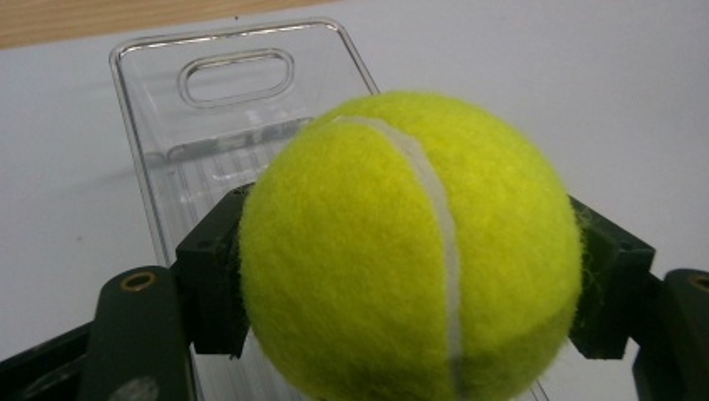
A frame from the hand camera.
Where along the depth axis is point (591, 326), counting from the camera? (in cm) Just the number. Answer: 8
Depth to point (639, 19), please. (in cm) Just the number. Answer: 38
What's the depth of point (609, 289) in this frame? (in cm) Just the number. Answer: 7
